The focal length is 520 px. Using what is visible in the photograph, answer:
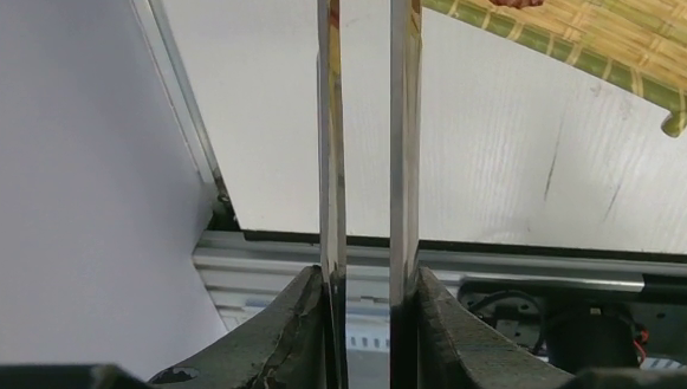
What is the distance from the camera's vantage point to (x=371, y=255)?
379mm

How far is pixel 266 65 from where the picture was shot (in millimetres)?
280

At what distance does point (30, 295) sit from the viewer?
0.261 m

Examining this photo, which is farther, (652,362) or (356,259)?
(652,362)

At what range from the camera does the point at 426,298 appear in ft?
0.365

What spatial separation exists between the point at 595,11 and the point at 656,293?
0.239m

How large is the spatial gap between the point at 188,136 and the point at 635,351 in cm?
36.1

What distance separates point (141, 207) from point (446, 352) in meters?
0.305

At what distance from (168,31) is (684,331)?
1.361 feet

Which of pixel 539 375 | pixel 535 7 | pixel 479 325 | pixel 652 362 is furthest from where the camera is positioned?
pixel 652 362

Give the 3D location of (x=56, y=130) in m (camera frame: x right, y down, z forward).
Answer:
(-0.144, -0.032, 0.267)

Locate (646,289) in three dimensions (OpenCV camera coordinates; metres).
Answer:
(0.222, 0.069, 0.357)

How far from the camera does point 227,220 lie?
17.42 inches

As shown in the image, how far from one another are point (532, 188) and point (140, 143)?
24.7 centimetres

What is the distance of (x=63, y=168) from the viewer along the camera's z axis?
0.275 metres

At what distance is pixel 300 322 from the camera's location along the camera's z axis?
0.098 meters

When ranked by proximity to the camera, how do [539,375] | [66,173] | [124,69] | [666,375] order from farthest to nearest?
1. [124,69]
2. [66,173]
3. [539,375]
4. [666,375]

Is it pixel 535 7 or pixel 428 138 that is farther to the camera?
pixel 428 138

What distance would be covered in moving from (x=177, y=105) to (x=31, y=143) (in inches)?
4.34

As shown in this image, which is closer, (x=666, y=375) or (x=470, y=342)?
(x=666, y=375)

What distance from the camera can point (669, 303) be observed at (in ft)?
1.161

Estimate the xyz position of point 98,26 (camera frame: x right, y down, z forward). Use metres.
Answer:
(-0.130, -0.089, 0.284)

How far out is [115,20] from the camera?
0.294 m
